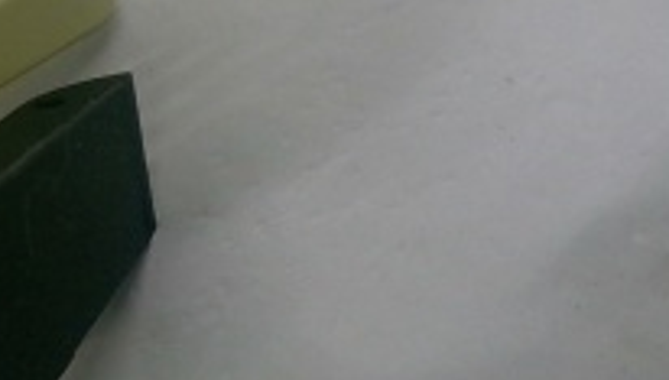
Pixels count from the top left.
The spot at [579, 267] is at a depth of 93 millimeters.
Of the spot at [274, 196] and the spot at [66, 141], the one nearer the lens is the spot at [66, 141].
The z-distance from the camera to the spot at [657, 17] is 104 millimeters.
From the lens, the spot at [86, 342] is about 98 millimeters away.
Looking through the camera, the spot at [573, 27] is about 105 millimeters away.
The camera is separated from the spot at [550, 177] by 97 millimeters.
